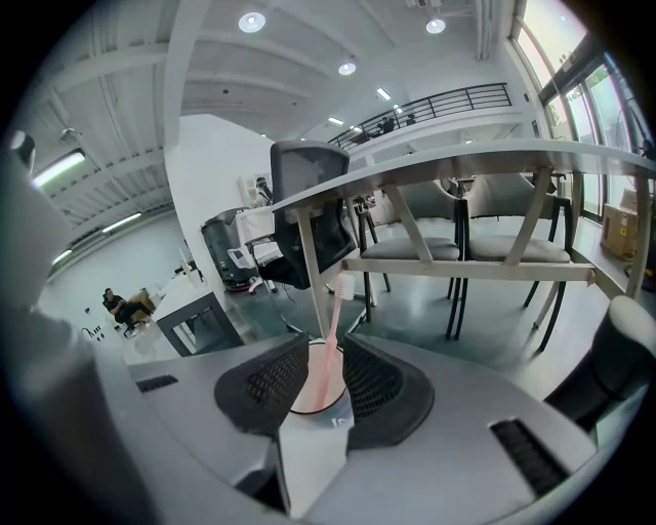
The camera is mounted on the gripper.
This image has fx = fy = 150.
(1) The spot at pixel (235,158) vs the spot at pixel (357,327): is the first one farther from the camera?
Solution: yes
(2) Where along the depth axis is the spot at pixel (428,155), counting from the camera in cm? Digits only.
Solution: 16.0
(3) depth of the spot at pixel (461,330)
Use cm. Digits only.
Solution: 58.4
